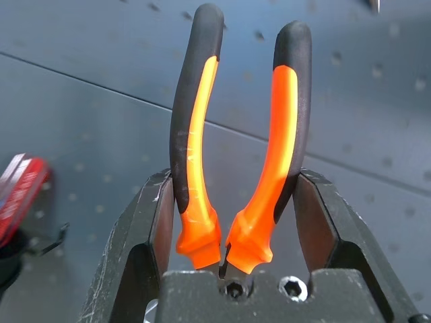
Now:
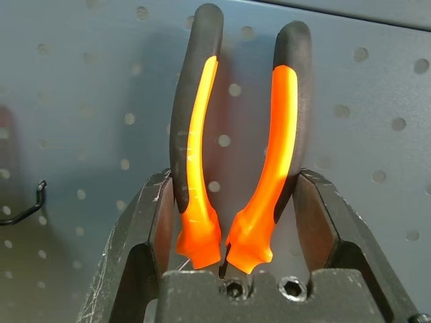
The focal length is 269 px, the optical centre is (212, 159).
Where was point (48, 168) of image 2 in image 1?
[72, 216]
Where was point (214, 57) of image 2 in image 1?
moved
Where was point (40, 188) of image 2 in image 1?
[63, 229]
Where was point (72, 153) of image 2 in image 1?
[92, 208]
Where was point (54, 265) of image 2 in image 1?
[60, 291]
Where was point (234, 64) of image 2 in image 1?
[213, 166]
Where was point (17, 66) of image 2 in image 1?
[65, 143]
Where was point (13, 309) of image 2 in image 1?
out of view
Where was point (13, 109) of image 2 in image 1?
[55, 171]
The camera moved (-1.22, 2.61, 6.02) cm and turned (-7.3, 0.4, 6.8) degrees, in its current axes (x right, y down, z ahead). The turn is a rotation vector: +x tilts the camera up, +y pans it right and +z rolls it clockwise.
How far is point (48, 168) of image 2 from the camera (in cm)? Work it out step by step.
In image 1: (72, 216)
Lens distortion: small
With the camera's turn undone = (72, 216) rotated by (7.3, -0.4, -6.8) degrees = (78, 197)
Parallax in x = 78 - 48 = 30 px
Pixels from centre = 78 - 212 = -134 px
Depth = (focal length · move right - pixels from centre · move ahead) / parallax = (269 · (-1.22) - (-134) · 6.02) / 30 = (-328.18 - (-806.68)) / 30 = 478.5 / 30 = 15.9 cm
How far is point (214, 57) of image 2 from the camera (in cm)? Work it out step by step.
In image 1: it moved, so can't triangulate
Depth ≈ 11.2 cm
